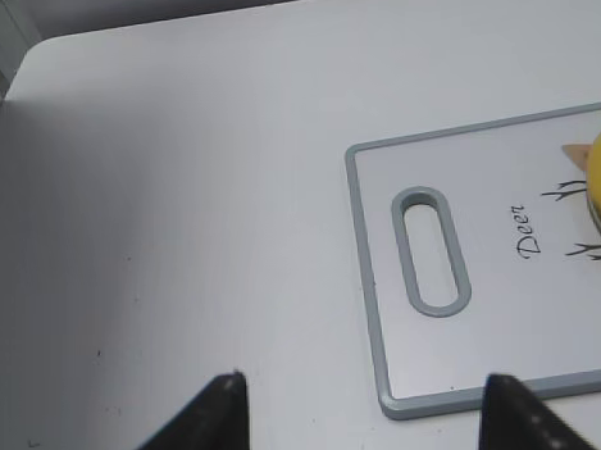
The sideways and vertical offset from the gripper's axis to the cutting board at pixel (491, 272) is 85 millimeters to the right and 78 millimeters down.
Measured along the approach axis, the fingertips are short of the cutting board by 268 millimeters.
